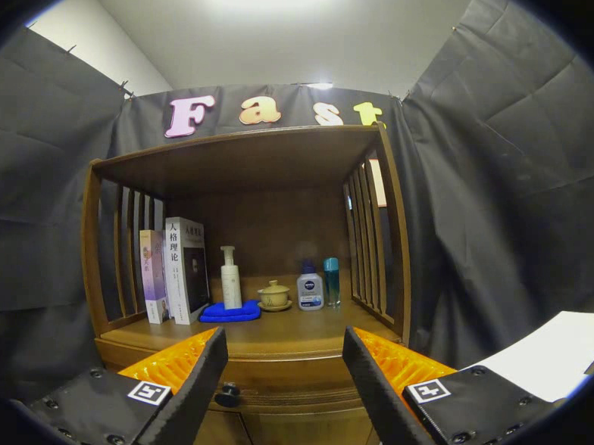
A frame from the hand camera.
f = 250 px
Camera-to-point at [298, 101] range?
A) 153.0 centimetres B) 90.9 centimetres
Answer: A) 153.0 centimetres
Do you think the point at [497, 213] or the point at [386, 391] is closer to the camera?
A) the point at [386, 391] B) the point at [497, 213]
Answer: A) the point at [386, 391]
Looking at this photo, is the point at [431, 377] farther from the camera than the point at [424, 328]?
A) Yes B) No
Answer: B) No
